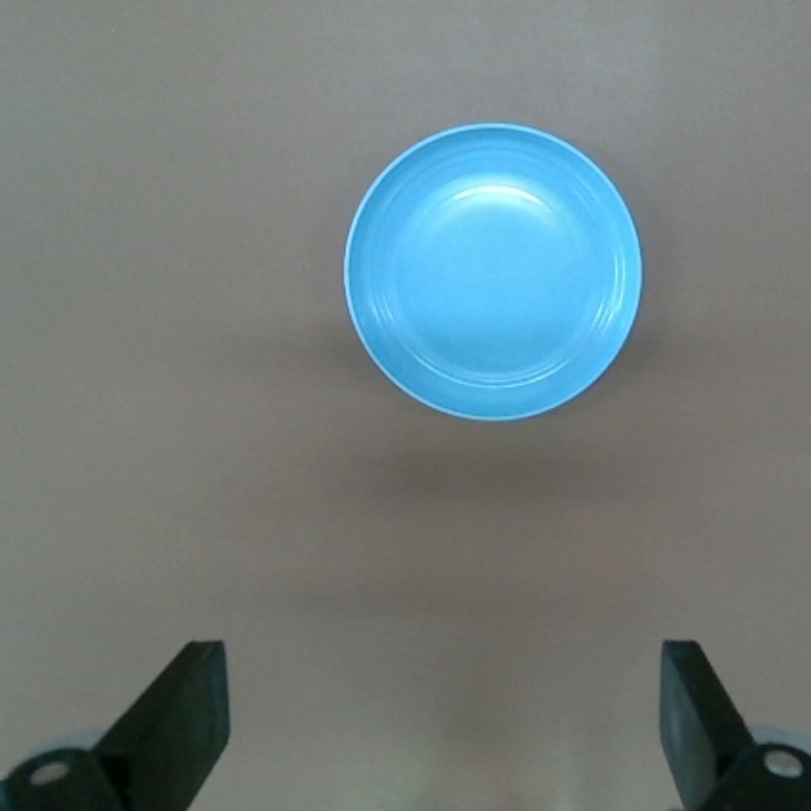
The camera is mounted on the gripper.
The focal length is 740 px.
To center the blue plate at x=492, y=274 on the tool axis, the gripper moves zero inches to the right and four inches up.
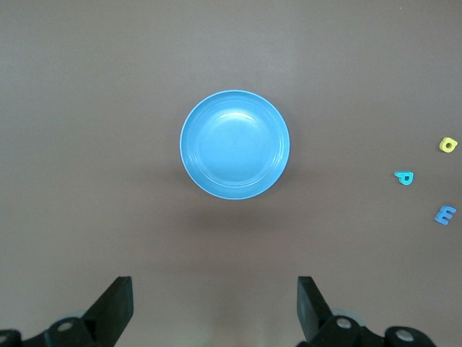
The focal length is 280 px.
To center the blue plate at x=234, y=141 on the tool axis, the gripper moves one inch to the right and four inches up.
